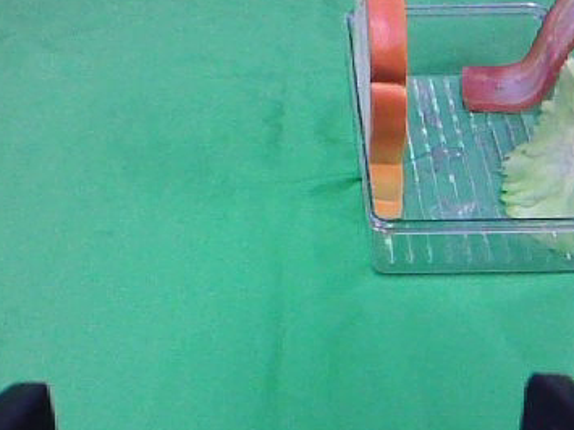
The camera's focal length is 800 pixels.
Checking the point at (110, 236) against the point at (518, 75), the one with less depth is the point at (110, 236).
The estimated depth of the point at (261, 147) from the camera is 0.51 m.
Of the point at (117, 346) and the point at (160, 207), the one nearer the lens is the point at (117, 346).
In the real scene, the point at (518, 75) and the point at (301, 338) are separated by 0.25 m, point to point.
In this image, the depth of the point at (282, 230) is roughly 0.47 m.
